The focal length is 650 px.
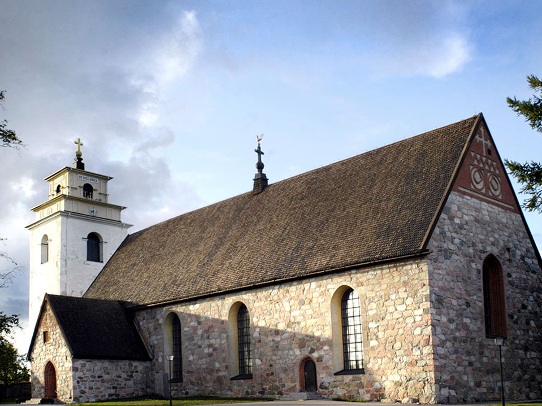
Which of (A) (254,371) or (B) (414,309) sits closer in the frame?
(B) (414,309)

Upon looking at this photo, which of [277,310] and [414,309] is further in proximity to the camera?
[277,310]

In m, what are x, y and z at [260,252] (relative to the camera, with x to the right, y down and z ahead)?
(-0.45, 2.17, 28.56)

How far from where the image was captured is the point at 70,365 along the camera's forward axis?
29.1 metres

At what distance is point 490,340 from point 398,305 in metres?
4.05

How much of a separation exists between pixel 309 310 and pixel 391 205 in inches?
202

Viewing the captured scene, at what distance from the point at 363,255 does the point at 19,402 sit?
19581 millimetres

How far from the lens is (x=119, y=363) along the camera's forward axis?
31.1 meters

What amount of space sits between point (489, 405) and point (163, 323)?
17.2m

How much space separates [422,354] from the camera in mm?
21187

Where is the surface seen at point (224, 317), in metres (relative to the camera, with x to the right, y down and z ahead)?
(-2.07, 5.04, 28.59)

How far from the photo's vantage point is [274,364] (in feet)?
85.5

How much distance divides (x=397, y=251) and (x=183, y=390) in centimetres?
1358

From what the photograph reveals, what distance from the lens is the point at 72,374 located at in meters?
29.0

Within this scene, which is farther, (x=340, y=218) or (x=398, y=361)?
(x=340, y=218)

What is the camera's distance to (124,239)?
43.5 m

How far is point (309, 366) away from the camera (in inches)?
983

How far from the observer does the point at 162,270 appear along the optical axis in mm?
34288

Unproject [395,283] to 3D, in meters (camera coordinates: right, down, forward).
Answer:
(4.33, 2.80, 22.47)

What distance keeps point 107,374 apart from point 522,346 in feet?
60.6

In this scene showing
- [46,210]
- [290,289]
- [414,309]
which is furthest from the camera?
[46,210]

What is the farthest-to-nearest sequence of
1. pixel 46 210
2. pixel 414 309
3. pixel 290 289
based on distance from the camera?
1. pixel 46 210
2. pixel 290 289
3. pixel 414 309

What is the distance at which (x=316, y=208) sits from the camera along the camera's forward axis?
28517mm
